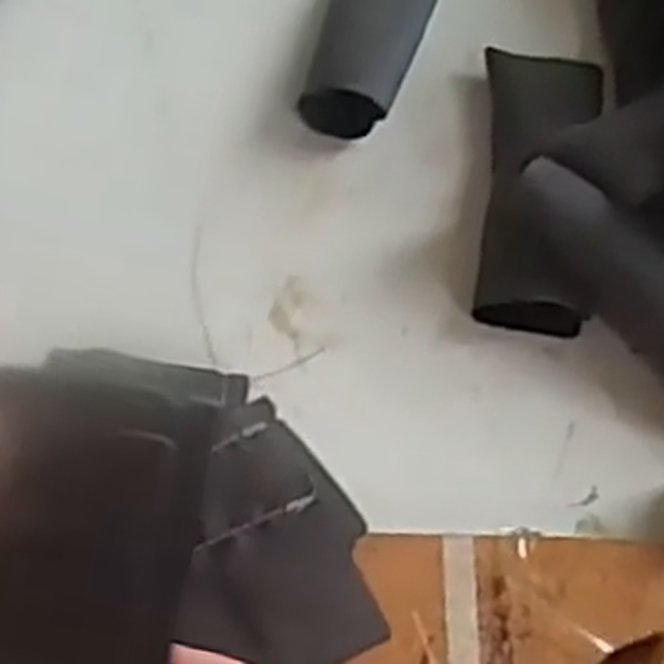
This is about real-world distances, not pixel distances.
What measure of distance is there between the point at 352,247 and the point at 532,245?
0.062 metres

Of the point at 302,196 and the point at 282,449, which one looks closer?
the point at 282,449

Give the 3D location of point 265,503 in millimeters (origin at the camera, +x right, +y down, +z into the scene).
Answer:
(-19, 50, 353)

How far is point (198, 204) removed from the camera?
0.428 m

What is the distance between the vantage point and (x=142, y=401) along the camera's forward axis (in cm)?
19.1

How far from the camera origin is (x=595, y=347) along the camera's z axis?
41.2cm

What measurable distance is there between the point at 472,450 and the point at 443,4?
17.3 centimetres

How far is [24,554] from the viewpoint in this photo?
0.187 meters

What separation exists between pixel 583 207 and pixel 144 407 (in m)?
0.233

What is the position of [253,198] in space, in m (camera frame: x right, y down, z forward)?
(-0.028, -0.047, 0.429)

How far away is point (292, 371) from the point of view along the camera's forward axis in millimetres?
397

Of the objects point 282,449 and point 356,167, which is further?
point 356,167

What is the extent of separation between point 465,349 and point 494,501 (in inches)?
2.08

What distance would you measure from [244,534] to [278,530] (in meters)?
0.010

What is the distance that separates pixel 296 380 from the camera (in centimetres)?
39.5

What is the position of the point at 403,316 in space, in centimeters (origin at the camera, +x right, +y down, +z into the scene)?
(2.4, -0.5, 41.1)

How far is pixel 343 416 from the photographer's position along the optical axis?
39.1cm

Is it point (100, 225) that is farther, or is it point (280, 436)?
point (100, 225)

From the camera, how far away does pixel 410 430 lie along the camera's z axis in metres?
0.394

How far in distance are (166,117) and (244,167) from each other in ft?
0.119

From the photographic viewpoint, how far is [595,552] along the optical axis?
1.213ft
